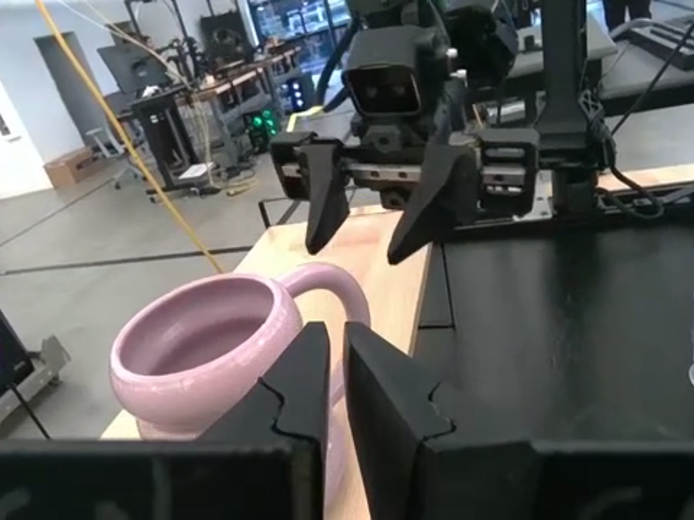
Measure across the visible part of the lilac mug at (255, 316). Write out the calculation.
Real size ≈ 10.9 cm
Edge pixels: (122, 403), (334, 265)
Size in pixels = sqrt((334 - 122)^2 + (403 - 265)^2) = 253 px
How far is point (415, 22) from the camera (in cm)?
32.1
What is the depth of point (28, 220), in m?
5.36
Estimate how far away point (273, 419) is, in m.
0.06
